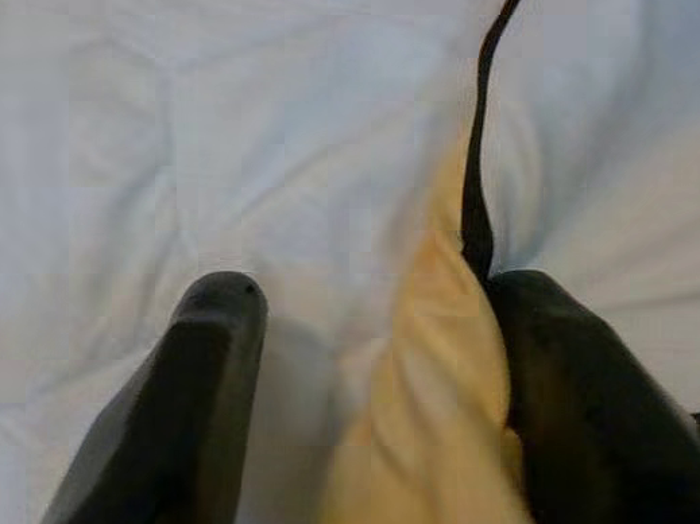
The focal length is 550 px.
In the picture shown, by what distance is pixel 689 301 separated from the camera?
0.339 ft

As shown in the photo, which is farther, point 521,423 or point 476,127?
point 476,127

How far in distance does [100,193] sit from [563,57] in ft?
0.366

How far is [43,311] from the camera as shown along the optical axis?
0.119m

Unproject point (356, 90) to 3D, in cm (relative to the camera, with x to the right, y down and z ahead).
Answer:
(0.2, -4.2, 13.7)

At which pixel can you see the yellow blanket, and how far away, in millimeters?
(436,372), 82 millimeters

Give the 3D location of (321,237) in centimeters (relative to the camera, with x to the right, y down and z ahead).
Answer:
(-0.6, -0.5, 11.5)

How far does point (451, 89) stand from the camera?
12.5cm

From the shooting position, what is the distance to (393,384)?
0.293ft

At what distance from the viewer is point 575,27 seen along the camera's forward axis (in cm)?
12.2

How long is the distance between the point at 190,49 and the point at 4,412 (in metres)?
0.108

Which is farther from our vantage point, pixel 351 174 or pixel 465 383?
pixel 351 174

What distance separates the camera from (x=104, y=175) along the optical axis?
0.453 feet

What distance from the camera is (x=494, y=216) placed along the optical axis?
0.110 m

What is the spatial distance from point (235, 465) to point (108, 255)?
0.240 ft

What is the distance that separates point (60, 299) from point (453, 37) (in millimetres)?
111

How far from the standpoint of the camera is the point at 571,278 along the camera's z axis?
0.108 m
